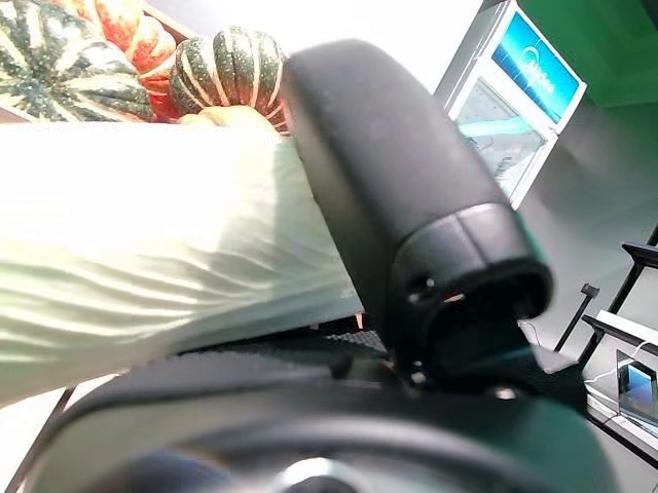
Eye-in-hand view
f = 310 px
(1) Do you think the surface at (516, 96) or the surface at (115, 78) is closer to the camera?
Solution: the surface at (115, 78)
(2) Estimate the camera's range to the surface at (573, 353). No need to be exact.
Solution: 155 centimeters
(3) Let me know the depth of the surface at (3, 472). No need to be exact.
Solution: 33 centimeters
(4) Which has more distance from the camera: the surface at (506, 85) or the surface at (476, 271)?
Solution: the surface at (506, 85)
(5) Tell me the distance from the camera to the surface at (152, 59). No need to be exact.
Solution: 50 centimeters
(6) Could you work out the distance between the surface at (573, 353) and the surface at (516, 96)? No need to be exact.
Solution: 129 centimeters
